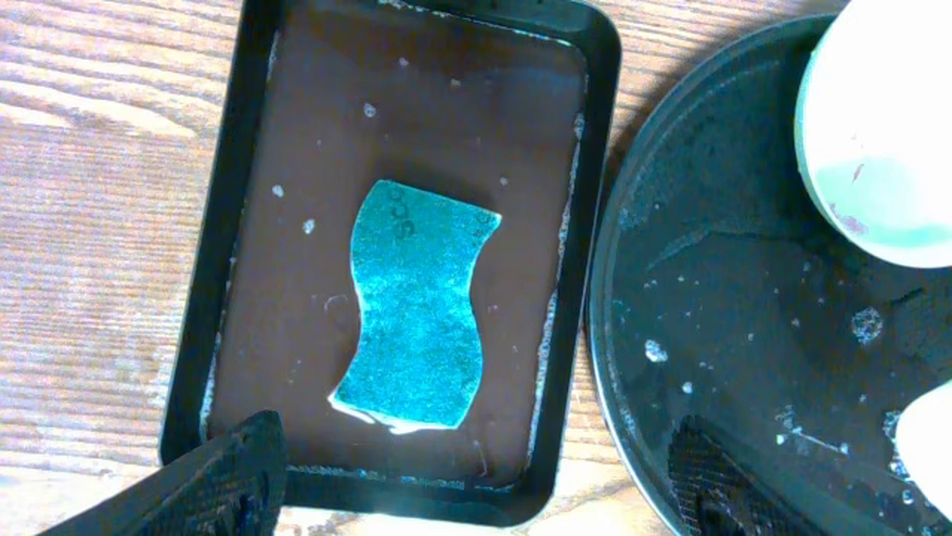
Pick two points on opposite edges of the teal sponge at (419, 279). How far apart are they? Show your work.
Real span ≈ 13.1 cm
Opposite edges: (401, 432), (430, 193)
Span in pixels = sqrt((430 - 401)^2 + (432 - 193)^2) = 241 px
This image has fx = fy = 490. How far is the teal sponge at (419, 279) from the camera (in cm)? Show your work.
Distance from the camera = focal length * real span / span in pixels = 490 * 13.1 / 241 = 26.6 cm
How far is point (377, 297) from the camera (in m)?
0.260
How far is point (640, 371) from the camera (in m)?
0.283
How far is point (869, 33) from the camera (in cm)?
28.3
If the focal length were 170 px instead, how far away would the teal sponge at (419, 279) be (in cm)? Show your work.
Distance from the camera = focal length * real span / span in pixels = 170 * 13.1 / 241 = 9.2 cm
